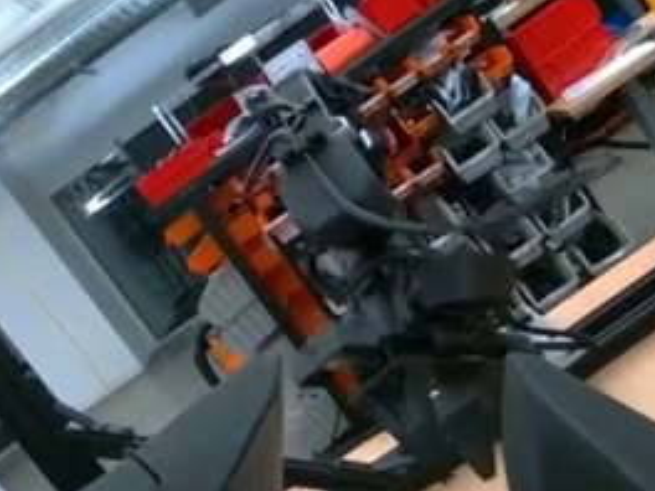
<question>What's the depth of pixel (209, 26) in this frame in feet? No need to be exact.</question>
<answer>approximately 16 feet</answer>
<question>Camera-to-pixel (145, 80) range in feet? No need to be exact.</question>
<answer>approximately 16 feet</answer>
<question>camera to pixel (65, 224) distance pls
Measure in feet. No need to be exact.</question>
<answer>approximately 16 feet</answer>
